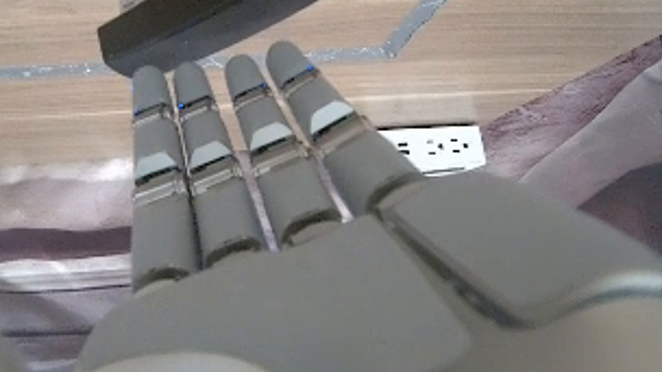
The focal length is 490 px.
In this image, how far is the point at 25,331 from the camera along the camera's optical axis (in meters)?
0.483

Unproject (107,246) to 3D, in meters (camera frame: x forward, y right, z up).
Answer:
(0.549, -0.268, -0.069)

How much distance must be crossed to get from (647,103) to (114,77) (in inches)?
24.70

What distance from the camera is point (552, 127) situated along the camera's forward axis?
28.11 inches

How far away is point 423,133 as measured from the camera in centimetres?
60.5

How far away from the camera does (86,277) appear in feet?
1.741

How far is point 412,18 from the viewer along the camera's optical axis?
0.334 metres

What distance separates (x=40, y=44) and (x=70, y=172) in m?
0.319

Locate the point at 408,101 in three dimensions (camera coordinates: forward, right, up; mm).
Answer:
(506, 69, 78)

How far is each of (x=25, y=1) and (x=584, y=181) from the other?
2.189 ft

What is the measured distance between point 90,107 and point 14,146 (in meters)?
0.149

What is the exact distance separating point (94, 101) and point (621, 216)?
2.014 feet

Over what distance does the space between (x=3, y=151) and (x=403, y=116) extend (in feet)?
1.438

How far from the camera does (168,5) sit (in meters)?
0.186

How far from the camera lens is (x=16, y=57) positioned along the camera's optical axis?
0.909ft

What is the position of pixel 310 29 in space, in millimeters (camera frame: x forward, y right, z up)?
(322, -15, 95)

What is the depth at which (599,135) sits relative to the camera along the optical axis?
0.699 meters

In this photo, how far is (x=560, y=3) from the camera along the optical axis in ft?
1.158
